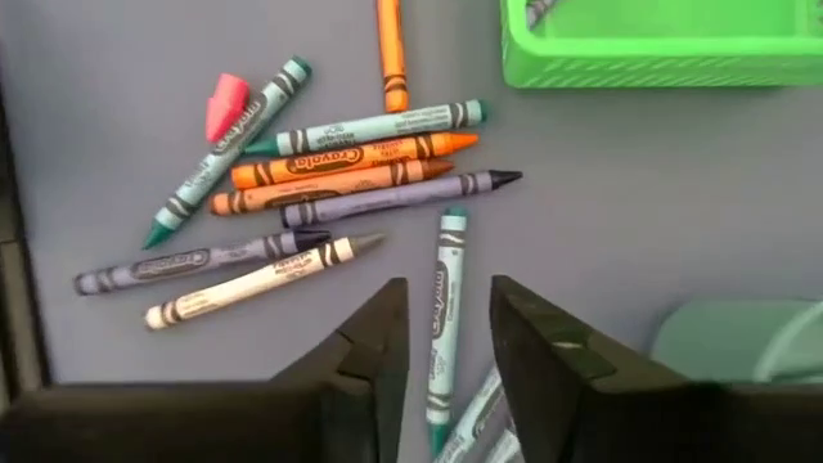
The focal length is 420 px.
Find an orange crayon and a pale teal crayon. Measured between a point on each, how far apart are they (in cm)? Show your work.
Orange crayon: pixel (395, 174), depth ~ 15.5 cm
Pale teal crayon: pixel (266, 102), depth ~ 15.3 cm
Offset across the image ~ 5.4 cm
Depth offset = 15.5 - 15.3 = 0.2 cm
Distance = sqrt(offset across the image**2 + depth offset**2) = sqrt(5.4**2 + 0.2**2) = 5.4 cm
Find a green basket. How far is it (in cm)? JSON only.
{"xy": [605, 43], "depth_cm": 11.2}
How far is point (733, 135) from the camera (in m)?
0.169
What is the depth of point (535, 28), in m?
0.165
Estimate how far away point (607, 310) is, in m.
0.164
